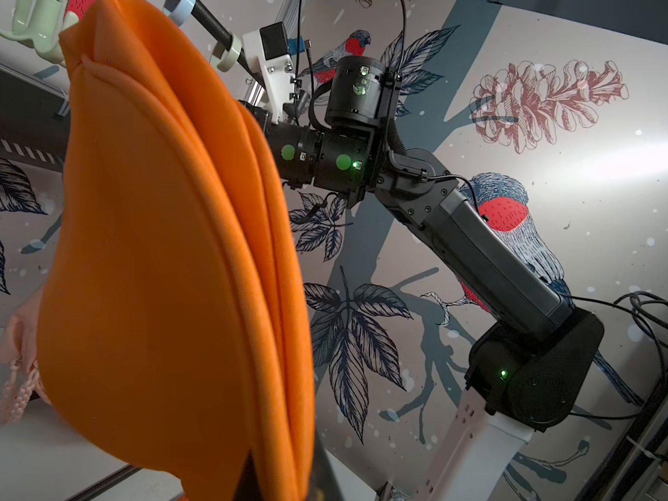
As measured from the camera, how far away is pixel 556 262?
67.9cm

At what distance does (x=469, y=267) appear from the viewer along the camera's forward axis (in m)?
0.368

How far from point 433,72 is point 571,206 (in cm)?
35.9

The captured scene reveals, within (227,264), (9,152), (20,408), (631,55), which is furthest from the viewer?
(631,55)

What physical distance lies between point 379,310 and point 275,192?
0.705m

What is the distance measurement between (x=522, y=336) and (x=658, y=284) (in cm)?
43.1

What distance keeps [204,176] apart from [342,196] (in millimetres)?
304

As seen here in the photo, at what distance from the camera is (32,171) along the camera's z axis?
20.07 inches

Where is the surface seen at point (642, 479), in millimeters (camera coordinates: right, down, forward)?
(496, 352, 625)

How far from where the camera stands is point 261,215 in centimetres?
7.0

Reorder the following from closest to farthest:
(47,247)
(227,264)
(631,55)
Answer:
1. (227,264)
2. (47,247)
3. (631,55)

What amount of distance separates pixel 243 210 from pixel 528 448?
81.0 centimetres

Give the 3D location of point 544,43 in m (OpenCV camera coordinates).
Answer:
(0.384, -0.362, 0.672)

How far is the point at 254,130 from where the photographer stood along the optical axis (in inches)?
3.01

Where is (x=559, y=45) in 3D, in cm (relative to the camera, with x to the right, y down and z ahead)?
(40.6, -35.5, 66.8)

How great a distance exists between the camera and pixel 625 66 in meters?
0.650

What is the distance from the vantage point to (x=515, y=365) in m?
0.383

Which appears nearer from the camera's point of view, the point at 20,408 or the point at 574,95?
the point at 20,408

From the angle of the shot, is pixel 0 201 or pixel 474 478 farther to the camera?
pixel 0 201

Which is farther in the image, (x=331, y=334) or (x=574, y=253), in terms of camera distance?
(x=331, y=334)

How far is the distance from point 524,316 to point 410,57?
1.928 ft

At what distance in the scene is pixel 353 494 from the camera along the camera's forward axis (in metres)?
0.660

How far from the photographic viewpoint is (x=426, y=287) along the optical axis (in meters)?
0.729
